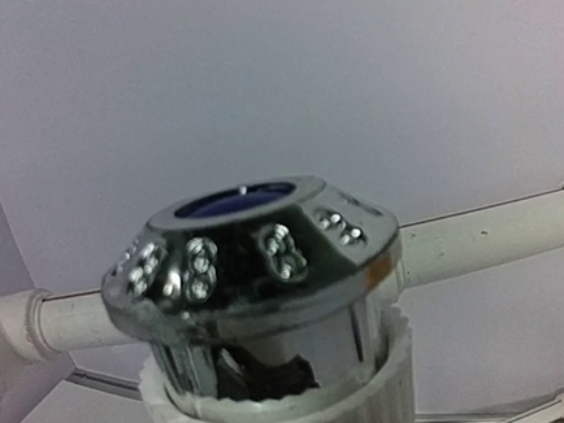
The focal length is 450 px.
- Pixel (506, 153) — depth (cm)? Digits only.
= 39.6
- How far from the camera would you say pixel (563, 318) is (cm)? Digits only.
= 44.1
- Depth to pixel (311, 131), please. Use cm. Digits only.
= 46.2
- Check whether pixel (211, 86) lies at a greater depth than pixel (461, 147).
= Yes
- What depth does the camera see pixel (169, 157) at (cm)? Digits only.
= 54.2
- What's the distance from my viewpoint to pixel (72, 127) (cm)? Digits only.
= 58.7
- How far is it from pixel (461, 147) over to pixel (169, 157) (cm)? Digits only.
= 34.2
